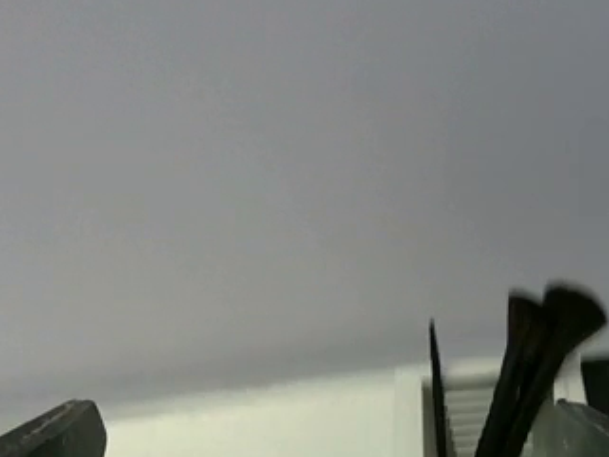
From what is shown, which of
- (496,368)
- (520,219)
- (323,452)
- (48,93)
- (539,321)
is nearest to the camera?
(539,321)

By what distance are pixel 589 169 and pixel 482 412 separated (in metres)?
0.18

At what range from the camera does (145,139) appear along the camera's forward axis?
0.49m

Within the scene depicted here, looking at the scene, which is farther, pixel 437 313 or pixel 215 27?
pixel 437 313

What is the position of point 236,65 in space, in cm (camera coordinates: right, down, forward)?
(-4.0, -9.5, 45.6)

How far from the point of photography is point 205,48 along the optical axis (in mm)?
450

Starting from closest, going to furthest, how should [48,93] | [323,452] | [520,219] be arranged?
[48,93] < [520,219] < [323,452]

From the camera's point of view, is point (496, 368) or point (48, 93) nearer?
point (496, 368)

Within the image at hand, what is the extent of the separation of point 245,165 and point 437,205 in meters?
0.13

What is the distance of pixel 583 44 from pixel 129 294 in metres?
0.37

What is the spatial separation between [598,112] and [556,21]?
6.9 centimetres

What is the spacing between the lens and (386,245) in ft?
1.79

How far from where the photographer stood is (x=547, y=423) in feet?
1.35

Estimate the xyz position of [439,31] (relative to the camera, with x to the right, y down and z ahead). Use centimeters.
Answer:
(7.7, -11.1, 43.6)

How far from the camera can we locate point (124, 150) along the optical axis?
501 mm

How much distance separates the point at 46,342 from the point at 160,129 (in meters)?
0.25

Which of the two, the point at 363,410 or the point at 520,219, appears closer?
the point at 520,219

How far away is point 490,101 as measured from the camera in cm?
46.4

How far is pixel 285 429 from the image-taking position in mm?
592

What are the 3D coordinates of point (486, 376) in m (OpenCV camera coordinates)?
(0.106, 0.086, 0.426)

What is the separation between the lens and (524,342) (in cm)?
39.6

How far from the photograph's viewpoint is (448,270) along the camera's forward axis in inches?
22.00

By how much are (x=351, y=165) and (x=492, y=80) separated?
0.10 meters
